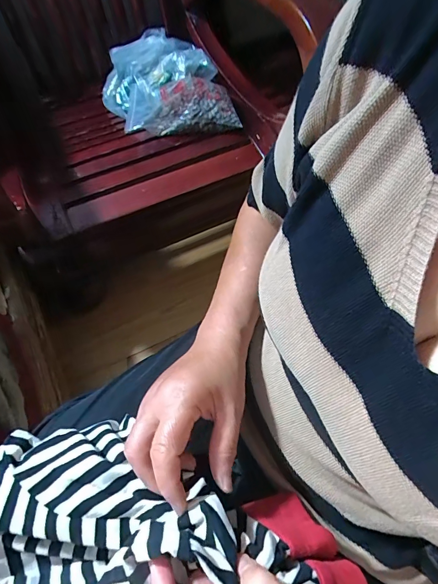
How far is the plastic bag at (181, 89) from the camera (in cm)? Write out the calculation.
Edges: (102, 101), (231, 101)
Real size ≈ 28.0 cm
Size in pixels = 231 - 102 = 129 px
Focal length ≈ 340 px
Distance from the camera = focal length * real size / size in pixels = 340 * 28.0 / 129 = 73.8 cm
